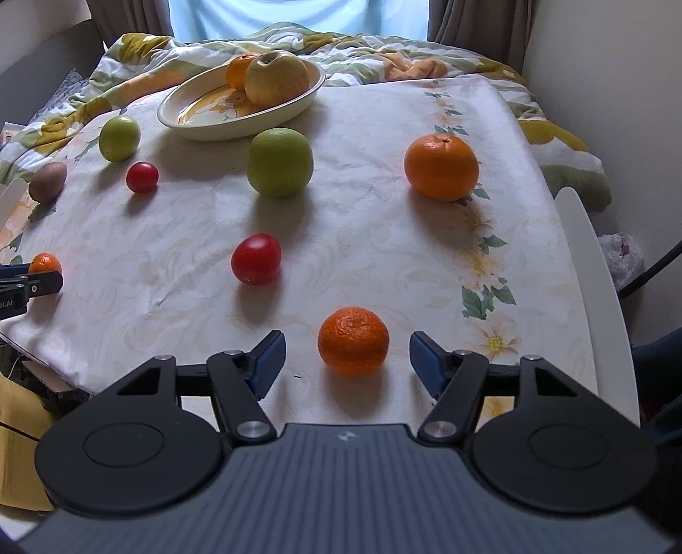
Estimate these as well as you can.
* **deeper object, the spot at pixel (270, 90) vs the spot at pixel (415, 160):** spot at pixel (270, 90)
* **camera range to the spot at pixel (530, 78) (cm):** 96.6
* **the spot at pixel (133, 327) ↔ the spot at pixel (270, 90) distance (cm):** 25.5
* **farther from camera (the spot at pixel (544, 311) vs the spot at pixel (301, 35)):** spot at pixel (301, 35)
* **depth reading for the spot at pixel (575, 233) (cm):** 18.7
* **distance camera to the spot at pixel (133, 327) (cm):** 17.3
